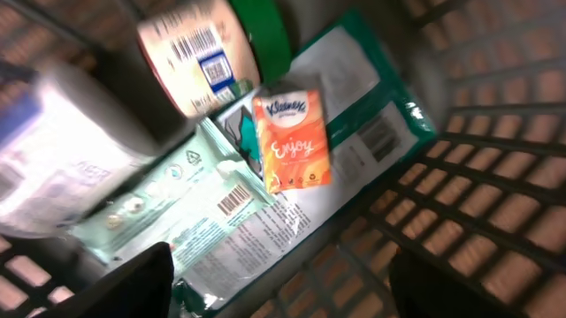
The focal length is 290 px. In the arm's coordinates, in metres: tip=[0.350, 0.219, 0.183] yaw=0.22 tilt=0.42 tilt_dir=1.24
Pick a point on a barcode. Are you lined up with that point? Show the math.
Barcode: at (239, 195)
Where the gripper would land: (244, 185)
Error right in the image ~ -0.005 m
Error up in the image ~ -0.008 m
Image right, in the arm's axes = (cos(yaw), sin(yaw)) = (cos(0.22), sin(0.22)) = (0.976, 0.218)
Image up, in the arm's axes = (-sin(yaw), cos(yaw)) = (-0.218, 0.976)
Move = error right * image right + error up * image up = -0.005 * (0.976, 0.218) + (-0.008) * (-0.218, 0.976) = (-0.003, -0.009) m
Target = tip + move = (0.350, 0.219) + (-0.003, -0.009) = (0.347, 0.210) m
Length of the move = sqrt((-0.003)**2 + (-0.009)**2) = 0.009 m
Lined up (within 0.02 m)? 0.009 < 0.02, so yes
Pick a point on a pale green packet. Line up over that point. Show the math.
Pale green packet: at (201, 193)
Where the gripper would land: (244, 185)
Error right in the image ~ -0.034 m
Error up in the image ~ -0.005 m
Image right, in the arm's axes = (cos(yaw), sin(yaw)) = (cos(0.22), sin(0.22)) = (0.976, 0.218)
Image up, in the arm's axes = (-sin(yaw), cos(yaw)) = (-0.218, 0.976)
Move = error right * image right + error up * image up = -0.034 * (0.976, 0.218) + (-0.005) * (-0.218, 0.976) = (-0.032, -0.012) m
Target = tip + move = (0.350, 0.219) + (-0.032, -0.012) = (0.318, 0.207) m
Length of the move = sqrt((-0.032)**2 + (-0.012)**2) = 0.034 m
Lined up before moving (within 0.02 m)? 0.034 >= 0.02, so no
